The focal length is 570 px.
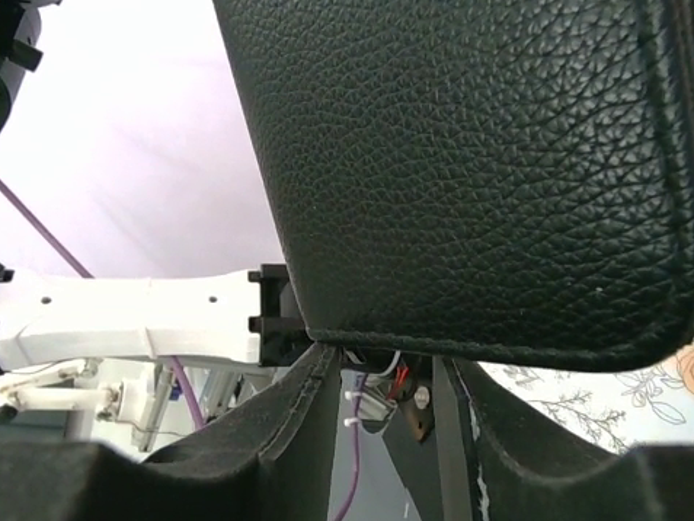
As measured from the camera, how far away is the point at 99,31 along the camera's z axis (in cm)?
62.2

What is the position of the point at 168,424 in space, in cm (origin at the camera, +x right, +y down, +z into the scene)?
(-43.1, 39.6, 140.5)

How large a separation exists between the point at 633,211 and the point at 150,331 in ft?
1.40

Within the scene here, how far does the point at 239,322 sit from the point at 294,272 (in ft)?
1.09

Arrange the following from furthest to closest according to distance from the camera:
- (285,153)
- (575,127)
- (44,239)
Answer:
(44,239) → (285,153) → (575,127)

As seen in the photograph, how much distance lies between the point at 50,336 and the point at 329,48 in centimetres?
40.5

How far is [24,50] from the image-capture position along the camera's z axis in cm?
26.5

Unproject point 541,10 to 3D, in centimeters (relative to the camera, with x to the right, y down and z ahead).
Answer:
(2.4, -3.1, 7.0)

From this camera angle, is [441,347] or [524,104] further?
[441,347]

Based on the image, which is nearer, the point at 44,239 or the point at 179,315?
the point at 179,315

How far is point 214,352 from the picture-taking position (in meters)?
0.47

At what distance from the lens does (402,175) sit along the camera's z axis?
0.312ft

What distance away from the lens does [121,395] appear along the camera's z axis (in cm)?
141.9

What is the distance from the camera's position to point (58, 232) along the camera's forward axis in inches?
28.11

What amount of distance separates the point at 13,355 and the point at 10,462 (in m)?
0.46

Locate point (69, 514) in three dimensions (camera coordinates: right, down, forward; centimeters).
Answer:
(-1.6, 1.4, 3.3)

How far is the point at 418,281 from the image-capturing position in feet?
0.33

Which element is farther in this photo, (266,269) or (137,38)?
(137,38)

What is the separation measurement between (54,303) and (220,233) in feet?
1.14

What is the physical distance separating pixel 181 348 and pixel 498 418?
1.330 feet

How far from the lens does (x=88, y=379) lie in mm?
1411

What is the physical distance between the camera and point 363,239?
10.8cm

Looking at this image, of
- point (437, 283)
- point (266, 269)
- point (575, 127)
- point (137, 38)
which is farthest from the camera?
point (137, 38)
